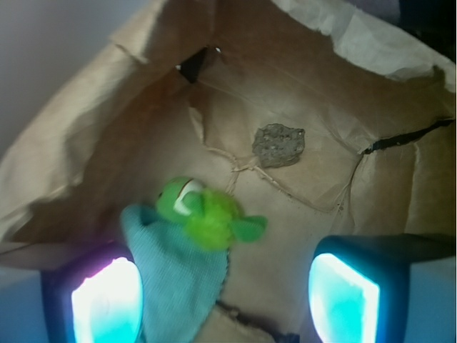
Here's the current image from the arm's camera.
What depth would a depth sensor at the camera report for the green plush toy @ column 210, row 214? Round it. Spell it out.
six inches
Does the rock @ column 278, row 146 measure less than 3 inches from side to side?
yes
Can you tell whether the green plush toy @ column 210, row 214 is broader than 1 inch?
yes
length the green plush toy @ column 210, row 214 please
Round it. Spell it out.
three inches
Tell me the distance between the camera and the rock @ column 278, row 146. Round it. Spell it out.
seven inches
